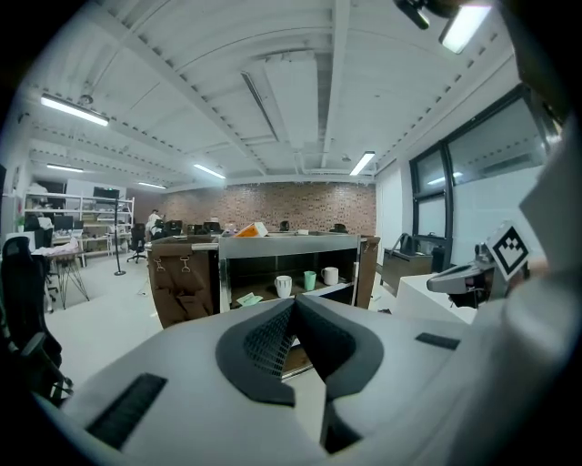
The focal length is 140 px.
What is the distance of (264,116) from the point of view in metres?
1.555

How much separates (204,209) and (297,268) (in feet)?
15.411

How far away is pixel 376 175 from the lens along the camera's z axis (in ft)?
12.256

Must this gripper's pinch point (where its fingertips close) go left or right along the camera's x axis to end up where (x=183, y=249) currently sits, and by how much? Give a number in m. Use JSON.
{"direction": "left", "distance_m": 0.395}

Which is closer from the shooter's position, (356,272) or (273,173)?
(356,272)

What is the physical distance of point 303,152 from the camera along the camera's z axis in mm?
2798

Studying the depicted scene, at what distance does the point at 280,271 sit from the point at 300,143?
2212mm

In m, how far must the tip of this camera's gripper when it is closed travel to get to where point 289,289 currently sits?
0.576

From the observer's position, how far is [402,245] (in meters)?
2.007

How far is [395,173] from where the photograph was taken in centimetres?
274.4

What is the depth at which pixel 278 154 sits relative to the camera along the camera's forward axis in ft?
10.404

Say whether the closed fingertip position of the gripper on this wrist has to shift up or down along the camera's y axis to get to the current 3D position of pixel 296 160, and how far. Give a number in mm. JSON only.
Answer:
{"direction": "up", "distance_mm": 1722}

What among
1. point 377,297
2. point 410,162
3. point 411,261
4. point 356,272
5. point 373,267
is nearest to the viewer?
point 356,272

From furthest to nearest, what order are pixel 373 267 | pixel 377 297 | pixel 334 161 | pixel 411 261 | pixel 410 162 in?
pixel 334 161 > pixel 410 162 > pixel 377 297 > pixel 411 261 > pixel 373 267

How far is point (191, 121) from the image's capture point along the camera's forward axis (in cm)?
166.7

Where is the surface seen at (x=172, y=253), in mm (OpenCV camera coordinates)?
(-425, 74, 389)

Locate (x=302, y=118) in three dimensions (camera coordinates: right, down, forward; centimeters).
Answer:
(12.6, -155.2, 155.4)

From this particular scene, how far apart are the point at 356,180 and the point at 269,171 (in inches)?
107.55

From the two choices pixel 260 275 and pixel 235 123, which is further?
pixel 235 123

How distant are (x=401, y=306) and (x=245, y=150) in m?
3.878

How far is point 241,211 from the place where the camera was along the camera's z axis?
14.036ft

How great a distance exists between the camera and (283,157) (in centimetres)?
335.6

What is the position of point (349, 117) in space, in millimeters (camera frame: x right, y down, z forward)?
(924, -1880, 1765)

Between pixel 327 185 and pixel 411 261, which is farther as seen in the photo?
pixel 327 185

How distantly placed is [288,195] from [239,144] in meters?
2.061

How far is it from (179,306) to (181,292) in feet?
0.211

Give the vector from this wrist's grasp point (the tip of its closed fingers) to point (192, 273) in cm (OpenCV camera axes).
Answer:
(-38.5, 10.0, 32.5)
